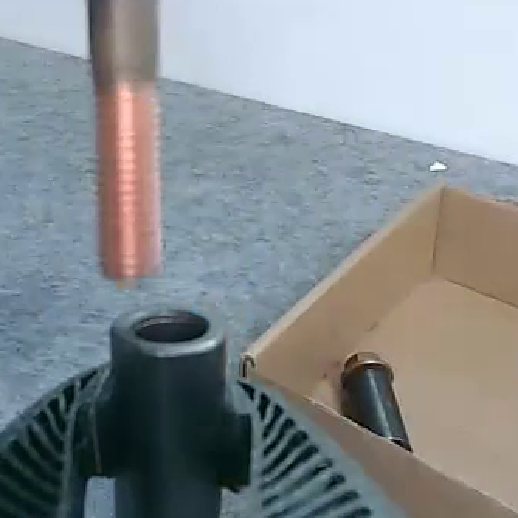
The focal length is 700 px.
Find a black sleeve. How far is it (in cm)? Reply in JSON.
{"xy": [163, 424], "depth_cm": 10.8}
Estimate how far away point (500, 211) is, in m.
0.31
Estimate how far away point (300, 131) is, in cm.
49.2
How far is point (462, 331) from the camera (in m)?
0.31
